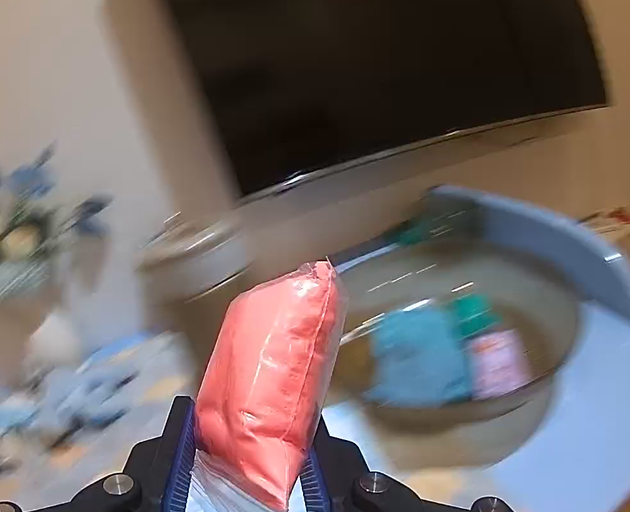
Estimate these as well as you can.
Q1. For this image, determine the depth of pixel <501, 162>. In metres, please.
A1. 0.812

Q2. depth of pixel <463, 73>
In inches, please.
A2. 24.0

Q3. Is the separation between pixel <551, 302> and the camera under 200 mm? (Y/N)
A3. N.

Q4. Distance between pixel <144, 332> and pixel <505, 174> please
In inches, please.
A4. 32.6

